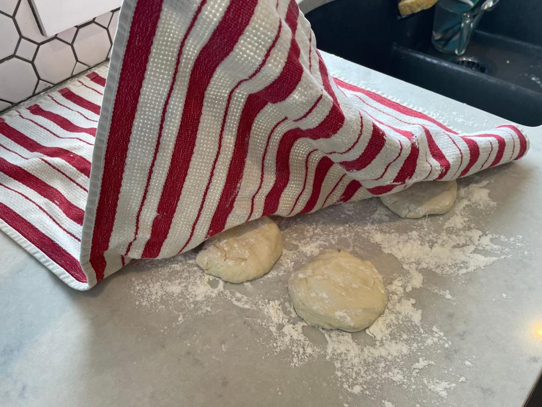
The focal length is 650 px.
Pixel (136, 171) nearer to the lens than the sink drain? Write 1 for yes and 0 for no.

1

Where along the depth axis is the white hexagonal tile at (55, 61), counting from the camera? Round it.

~1.19 metres

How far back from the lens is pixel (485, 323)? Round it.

~0.93 metres

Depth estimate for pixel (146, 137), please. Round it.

~0.84 metres

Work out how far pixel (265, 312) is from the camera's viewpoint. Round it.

~0.94 metres

